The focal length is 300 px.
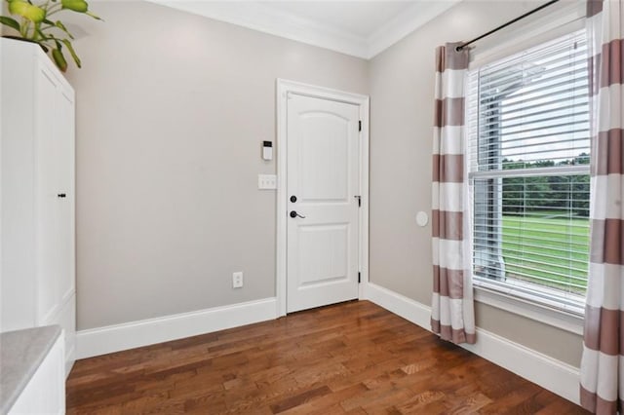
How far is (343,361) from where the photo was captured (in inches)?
77.5

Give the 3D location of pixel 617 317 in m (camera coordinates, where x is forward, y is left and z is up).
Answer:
(1.33, -1.35, -0.48)

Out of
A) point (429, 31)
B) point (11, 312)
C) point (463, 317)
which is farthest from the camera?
point (429, 31)

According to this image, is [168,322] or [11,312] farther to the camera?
[168,322]

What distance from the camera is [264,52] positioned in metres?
2.60

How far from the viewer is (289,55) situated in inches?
106

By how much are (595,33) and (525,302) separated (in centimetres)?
146

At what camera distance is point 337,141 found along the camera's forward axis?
2.95 m

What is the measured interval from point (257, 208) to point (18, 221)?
1499mm

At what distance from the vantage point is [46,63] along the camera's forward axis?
1499 mm

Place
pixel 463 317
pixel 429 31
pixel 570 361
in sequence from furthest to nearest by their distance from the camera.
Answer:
pixel 429 31 → pixel 463 317 → pixel 570 361

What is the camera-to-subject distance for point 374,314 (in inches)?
109

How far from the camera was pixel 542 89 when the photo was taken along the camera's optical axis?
1764 mm

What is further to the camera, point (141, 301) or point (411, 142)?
point (411, 142)

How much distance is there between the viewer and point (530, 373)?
1.77 meters

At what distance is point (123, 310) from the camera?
2139 millimetres

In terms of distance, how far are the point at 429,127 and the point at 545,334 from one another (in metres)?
1.60

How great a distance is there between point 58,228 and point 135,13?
1576 mm

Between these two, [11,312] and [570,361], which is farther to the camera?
[570,361]

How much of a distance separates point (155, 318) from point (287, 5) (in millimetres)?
2660

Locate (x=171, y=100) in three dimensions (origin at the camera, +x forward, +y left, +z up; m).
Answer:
(2.25, 1.05, 0.80)

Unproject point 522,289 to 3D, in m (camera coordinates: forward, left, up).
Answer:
(1.87, -1.30, -0.51)

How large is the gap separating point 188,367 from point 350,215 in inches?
74.0
